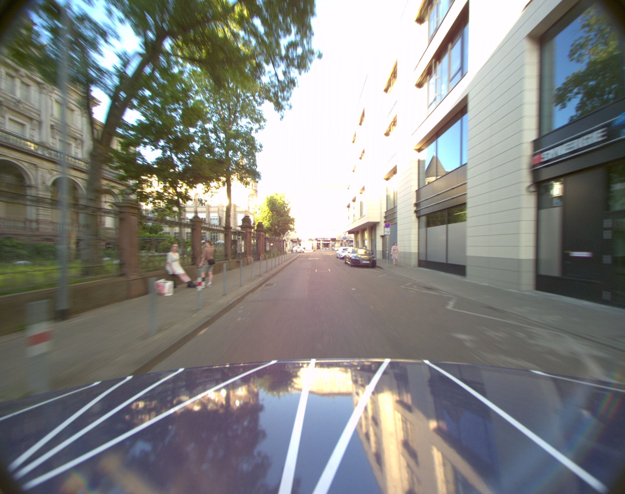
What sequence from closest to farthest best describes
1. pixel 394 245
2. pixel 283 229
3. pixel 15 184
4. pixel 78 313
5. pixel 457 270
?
1. pixel 78 313
2. pixel 457 270
3. pixel 394 245
4. pixel 15 184
5. pixel 283 229

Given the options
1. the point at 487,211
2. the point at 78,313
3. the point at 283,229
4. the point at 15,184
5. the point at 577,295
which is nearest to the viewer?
the point at 78,313

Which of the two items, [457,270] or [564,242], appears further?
[457,270]

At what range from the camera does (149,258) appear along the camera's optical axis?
6769mm

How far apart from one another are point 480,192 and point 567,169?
9.27ft

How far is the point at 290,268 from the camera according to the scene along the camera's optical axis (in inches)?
644

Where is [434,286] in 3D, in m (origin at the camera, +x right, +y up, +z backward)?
(5.20, -1.59, -9.44)

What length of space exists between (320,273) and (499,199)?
29.5 feet

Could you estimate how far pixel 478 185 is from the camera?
9129 mm

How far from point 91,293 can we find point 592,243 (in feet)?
40.2

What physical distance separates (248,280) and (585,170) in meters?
11.5

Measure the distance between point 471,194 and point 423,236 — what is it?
18.9 feet

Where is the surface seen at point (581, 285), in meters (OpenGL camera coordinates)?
(7.32, -0.99, -5.99)

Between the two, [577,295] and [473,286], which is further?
[473,286]

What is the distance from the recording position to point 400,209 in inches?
683

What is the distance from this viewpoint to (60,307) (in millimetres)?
3935

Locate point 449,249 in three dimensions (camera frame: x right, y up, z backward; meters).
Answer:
(7.29, 0.00, -11.77)

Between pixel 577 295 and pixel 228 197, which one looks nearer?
pixel 577 295

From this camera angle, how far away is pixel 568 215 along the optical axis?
6278 millimetres

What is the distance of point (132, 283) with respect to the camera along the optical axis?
579cm

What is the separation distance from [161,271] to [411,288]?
30.8 ft

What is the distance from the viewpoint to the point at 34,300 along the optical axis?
3822 millimetres

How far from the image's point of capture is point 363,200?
28.0m
